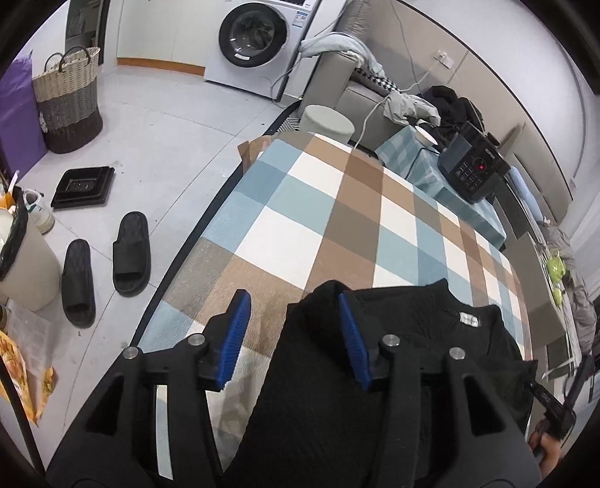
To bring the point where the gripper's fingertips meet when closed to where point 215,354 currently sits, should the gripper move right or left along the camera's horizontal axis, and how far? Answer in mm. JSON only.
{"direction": "left", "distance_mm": 28}

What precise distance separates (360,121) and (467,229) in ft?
3.673

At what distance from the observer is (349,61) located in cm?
103.1

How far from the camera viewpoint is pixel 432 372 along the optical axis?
6.1 cm

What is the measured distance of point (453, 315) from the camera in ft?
0.752

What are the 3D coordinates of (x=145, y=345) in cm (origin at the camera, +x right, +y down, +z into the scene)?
(-11.0, 7.8, 13.6)

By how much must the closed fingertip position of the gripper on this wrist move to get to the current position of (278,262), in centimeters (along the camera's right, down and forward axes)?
(-1.3, -1.5, 8.5)

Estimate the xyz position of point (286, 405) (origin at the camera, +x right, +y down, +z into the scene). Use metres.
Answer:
(-0.005, 0.110, 0.128)

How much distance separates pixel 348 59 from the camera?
1019 mm

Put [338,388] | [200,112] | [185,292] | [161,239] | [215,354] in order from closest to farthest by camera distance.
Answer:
[215,354] → [338,388] → [185,292] → [161,239] → [200,112]

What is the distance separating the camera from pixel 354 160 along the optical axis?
0.365m

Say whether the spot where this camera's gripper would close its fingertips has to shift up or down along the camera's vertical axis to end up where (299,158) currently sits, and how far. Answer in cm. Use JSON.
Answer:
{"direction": "up", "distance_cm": 14.8}

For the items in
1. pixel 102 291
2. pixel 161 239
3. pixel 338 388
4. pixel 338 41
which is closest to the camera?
pixel 338 388

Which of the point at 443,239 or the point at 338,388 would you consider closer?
the point at 338,388

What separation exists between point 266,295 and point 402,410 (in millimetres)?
157

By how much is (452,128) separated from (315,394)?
61.70 inches

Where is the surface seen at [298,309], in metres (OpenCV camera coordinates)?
(0.004, 0.056, 0.184)

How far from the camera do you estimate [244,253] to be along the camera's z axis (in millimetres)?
209

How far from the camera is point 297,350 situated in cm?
16.0

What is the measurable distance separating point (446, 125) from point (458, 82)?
46.04 inches

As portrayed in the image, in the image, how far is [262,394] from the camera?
0.441 ft

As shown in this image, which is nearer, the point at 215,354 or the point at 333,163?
the point at 215,354

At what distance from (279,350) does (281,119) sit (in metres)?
1.508

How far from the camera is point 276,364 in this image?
0.153m

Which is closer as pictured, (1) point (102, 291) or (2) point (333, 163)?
(2) point (333, 163)

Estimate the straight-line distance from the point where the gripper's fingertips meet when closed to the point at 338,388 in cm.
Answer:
8.2

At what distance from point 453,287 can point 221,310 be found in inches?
12.12
